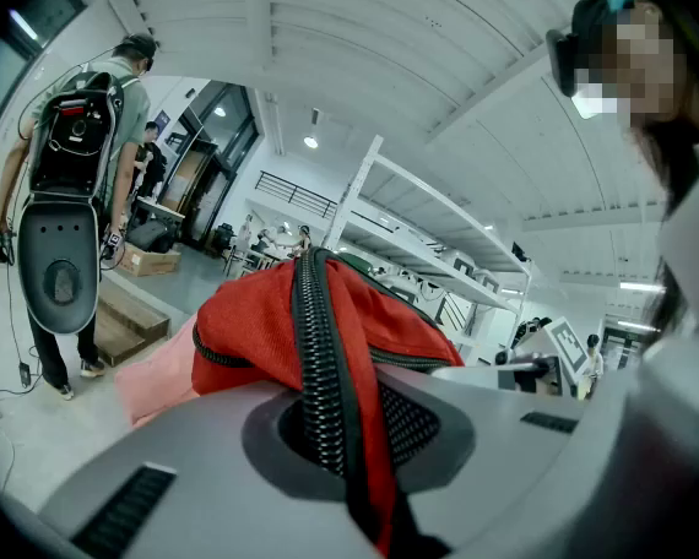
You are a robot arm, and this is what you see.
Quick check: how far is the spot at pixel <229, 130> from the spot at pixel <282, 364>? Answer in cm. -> 531.5
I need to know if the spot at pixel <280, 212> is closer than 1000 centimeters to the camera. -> yep
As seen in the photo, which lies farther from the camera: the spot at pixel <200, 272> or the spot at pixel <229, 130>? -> spot at pixel <229, 130>
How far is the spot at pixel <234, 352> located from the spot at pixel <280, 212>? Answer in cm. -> 510.8
